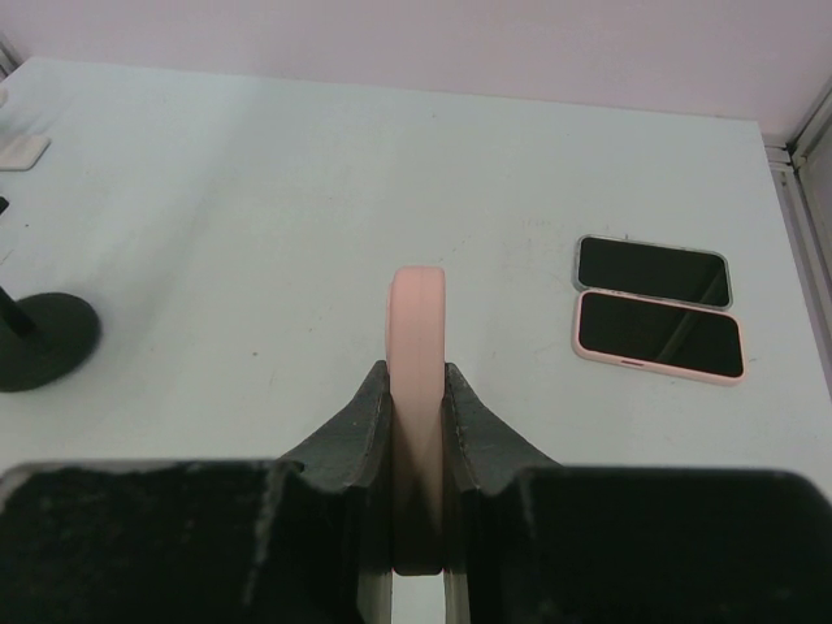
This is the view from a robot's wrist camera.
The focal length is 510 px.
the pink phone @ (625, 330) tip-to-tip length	0.149 m
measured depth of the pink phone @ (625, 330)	0.475 m
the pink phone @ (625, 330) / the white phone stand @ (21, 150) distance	0.787 m
